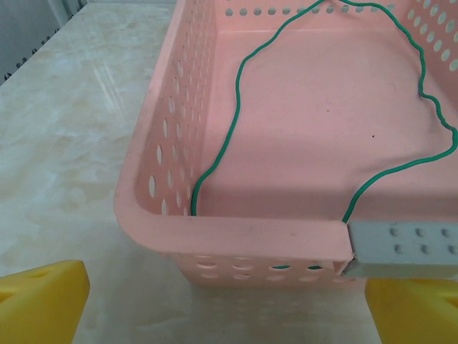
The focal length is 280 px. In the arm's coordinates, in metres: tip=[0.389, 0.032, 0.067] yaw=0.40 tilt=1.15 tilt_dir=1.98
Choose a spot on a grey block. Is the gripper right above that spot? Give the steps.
Grey block: at (404, 251)
Spot straight below the gripper: (226, 277)
Gap right in the image ≈ 0.045 m
Gap up in the image ≈ -0.003 m
Image right, in the arm's axes = (cos(yaw), sin(yaw)) = (cos(0.40), sin(0.40)) = (0.921, 0.389)
Image up, in the arm's axes = (-sin(yaw), cos(yaw)) = (-0.389, 0.921)
Move = gap right × image right + gap up × image up = 0.045 × (0.921, 0.389) + (-0.003) × (-0.389, 0.921) = (0.043, 0.015) m
Goal = tip + move = (0.389, 0.032) + (0.043, 0.015) = (0.432, 0.047) m
Distance to move = √(0.043² + 0.015²) = 0.046 m
Lined up (within 0.02 m)? 0.046 ≥ 0.02, so no
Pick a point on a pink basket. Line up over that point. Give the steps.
Pink basket: at (236, 236)
Spot straight below the gripper: (226, 277)
Gap right in the image ≈ 0.003 m
Gap up in the image ≈ 0.002 m
Image right, in the arm's axes = (cos(yaw), sin(yaw)) = (cos(0.40), sin(0.40)) = (0.921, 0.389)
Image up, in the arm's axes = (-sin(yaw), cos(yaw)) = (-0.389, 0.921)
Move = gap right × image right + gap up × image up = 0.003 × (0.921, 0.389) + 0.002 × (-0.389, 0.921) = (0.002, 0.003) m
Goal = tip + move = (0.389, 0.032) + (0.002, 0.003) = (0.391, 0.035) m
Distance to move = √(0.002² + 0.003²) = 0.004 m
Lined up already (within 0.02 m)? 0.004 < 0.02, so yes
